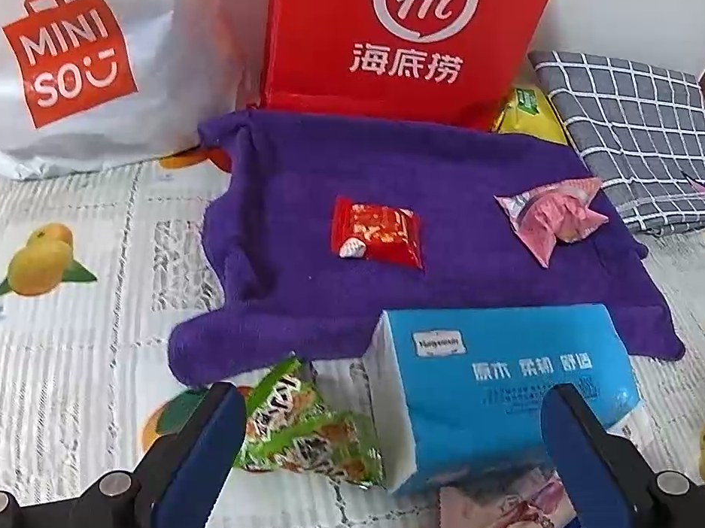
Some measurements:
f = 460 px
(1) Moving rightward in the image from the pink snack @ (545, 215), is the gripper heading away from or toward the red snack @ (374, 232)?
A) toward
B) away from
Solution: B) away from
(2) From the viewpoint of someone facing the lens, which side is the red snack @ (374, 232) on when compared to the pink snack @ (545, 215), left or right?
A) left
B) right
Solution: B) right
